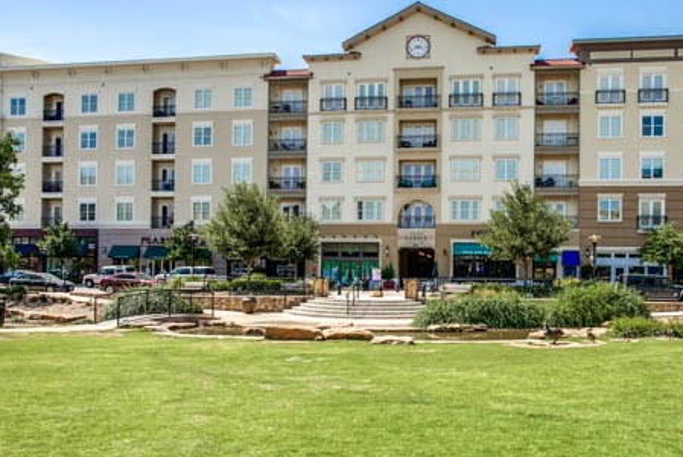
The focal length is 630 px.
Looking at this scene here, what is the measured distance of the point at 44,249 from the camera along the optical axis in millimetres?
53505

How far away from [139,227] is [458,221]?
90.4ft

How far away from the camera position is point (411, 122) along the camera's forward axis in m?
51.5

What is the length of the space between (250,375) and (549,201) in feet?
136

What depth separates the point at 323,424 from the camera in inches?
293

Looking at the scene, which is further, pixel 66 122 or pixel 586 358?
pixel 66 122

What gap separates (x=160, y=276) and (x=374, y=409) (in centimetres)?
4224

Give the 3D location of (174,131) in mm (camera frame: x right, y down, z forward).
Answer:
(-14506, -8362, 56557)

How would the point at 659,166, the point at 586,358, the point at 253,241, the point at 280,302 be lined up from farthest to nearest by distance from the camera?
the point at 659,166 > the point at 253,241 > the point at 280,302 > the point at 586,358

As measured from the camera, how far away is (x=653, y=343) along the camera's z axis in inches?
595

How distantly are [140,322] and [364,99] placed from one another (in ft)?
109

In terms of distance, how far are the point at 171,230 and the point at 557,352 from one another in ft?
149

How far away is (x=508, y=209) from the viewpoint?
128 ft

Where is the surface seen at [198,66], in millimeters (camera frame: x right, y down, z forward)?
(-12085, -13738, 55398)

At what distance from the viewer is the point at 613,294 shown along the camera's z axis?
73.9 feet

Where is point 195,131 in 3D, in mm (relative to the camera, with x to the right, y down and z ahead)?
(-12450, -8232, 55517)

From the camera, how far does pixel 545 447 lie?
637 cm

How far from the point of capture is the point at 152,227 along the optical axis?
55.7 meters

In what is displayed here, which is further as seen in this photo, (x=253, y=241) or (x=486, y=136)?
(x=486, y=136)

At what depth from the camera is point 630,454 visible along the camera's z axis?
6.05m

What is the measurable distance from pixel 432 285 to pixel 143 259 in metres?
27.6

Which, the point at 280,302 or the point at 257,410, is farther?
the point at 280,302

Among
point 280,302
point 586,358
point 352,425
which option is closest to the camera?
point 352,425
